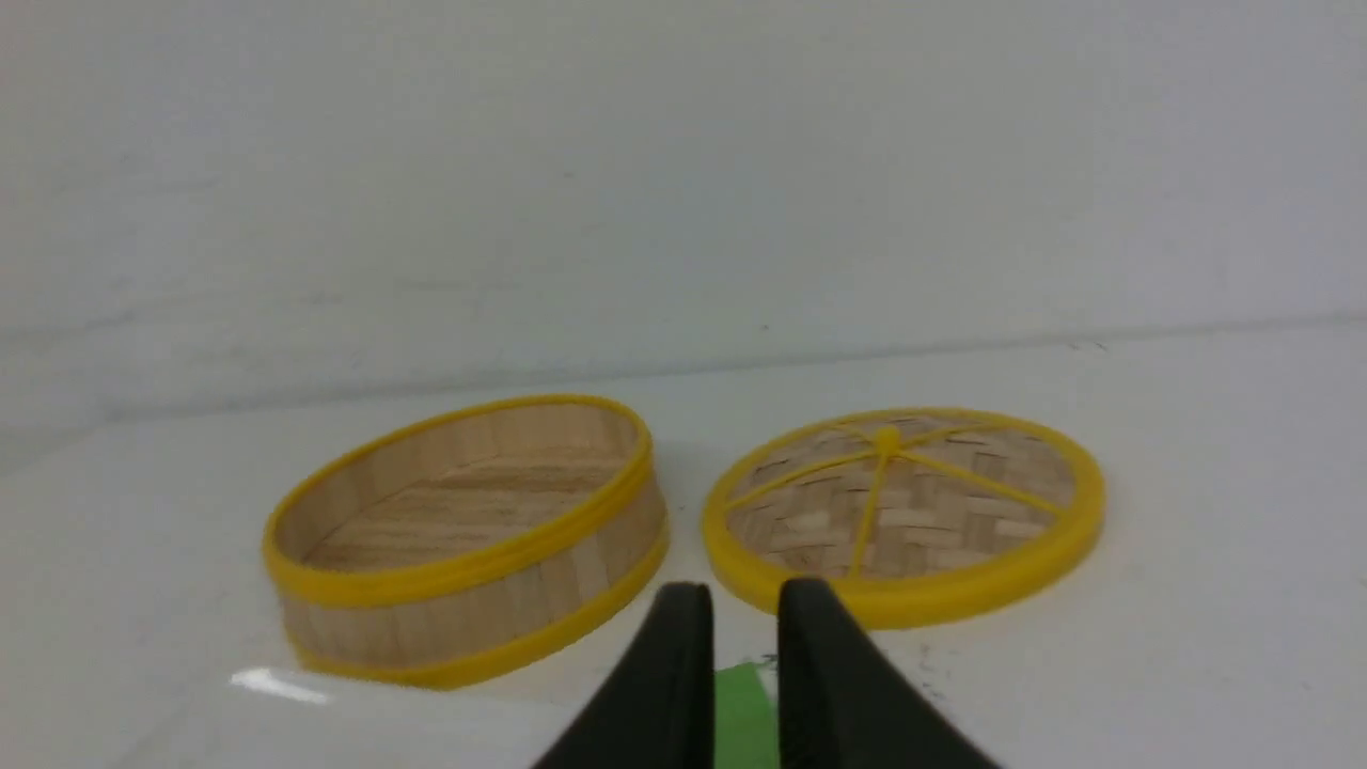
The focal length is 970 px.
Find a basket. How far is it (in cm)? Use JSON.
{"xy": [401, 573], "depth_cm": 46.9}
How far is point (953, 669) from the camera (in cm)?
42.2
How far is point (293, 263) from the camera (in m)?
0.91
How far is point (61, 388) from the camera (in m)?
1.06
